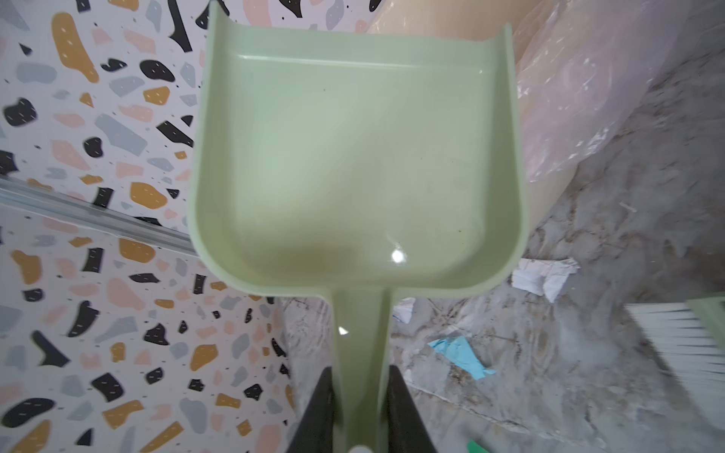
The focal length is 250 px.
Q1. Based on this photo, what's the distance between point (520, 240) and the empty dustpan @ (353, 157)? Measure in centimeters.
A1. 7 centimeters

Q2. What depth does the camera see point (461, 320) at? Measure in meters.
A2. 0.39 meters

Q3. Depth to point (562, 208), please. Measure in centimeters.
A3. 35 centimeters

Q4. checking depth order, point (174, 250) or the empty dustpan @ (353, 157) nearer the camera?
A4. The empty dustpan @ (353, 157)

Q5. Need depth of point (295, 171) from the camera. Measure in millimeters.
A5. 110 millimeters

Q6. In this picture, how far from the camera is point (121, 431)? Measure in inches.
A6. 15 inches

